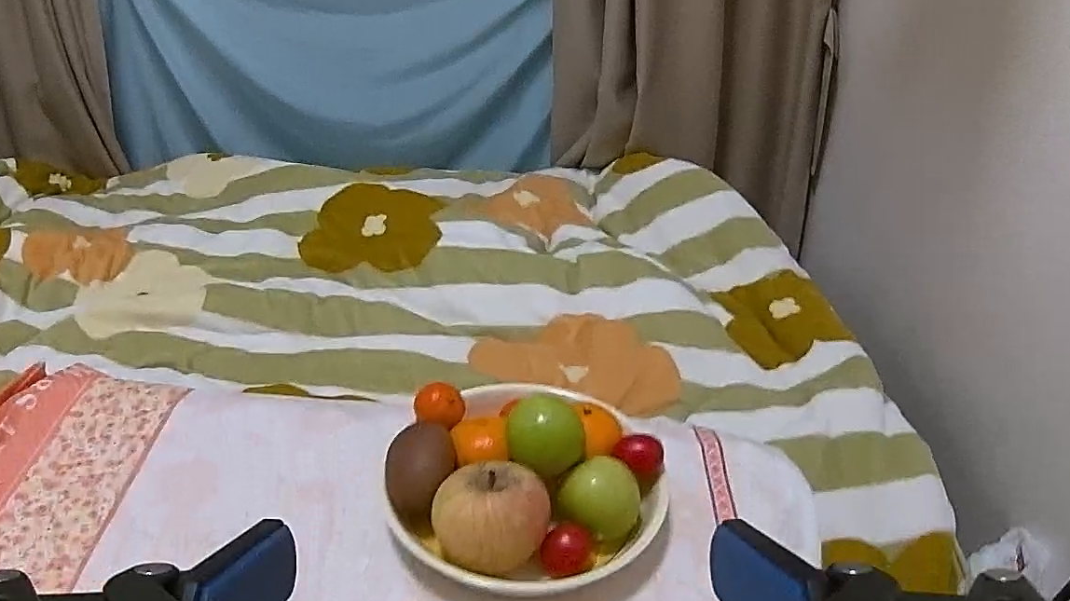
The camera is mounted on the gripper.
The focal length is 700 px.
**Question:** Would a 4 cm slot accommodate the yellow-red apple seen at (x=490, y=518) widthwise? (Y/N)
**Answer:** N

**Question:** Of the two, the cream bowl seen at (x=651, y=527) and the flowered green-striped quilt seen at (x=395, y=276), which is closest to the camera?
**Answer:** I'd say the cream bowl.

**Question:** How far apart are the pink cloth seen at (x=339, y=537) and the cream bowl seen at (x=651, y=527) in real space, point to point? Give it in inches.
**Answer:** Around 8.3 in, point to point.

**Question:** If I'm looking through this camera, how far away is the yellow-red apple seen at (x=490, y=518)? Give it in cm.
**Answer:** Estimated at 40.1 cm.

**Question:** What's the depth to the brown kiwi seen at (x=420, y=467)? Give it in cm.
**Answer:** The brown kiwi seen at (x=420, y=467) sits about 44.7 cm away.

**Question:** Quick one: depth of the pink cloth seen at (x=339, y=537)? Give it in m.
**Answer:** About 0.463 m from the camera.

